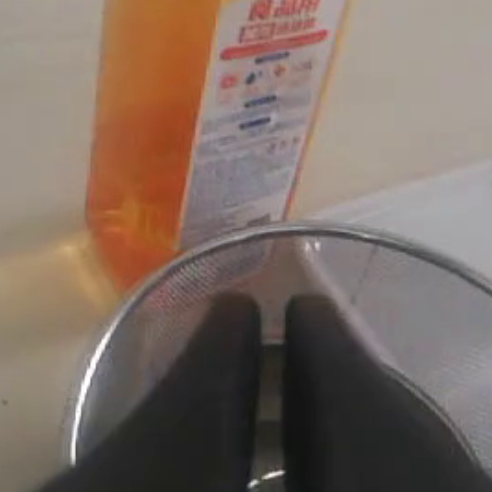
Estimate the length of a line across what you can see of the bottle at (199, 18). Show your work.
Actual size ≈ 9.9 cm
Endpoints: (103, 9), (342, 32)
Size in pixels = √((342 − 103)² + (32 − 9)²) = 240 px
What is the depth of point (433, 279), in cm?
41.0
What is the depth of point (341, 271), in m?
0.42
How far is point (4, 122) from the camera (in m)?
0.54
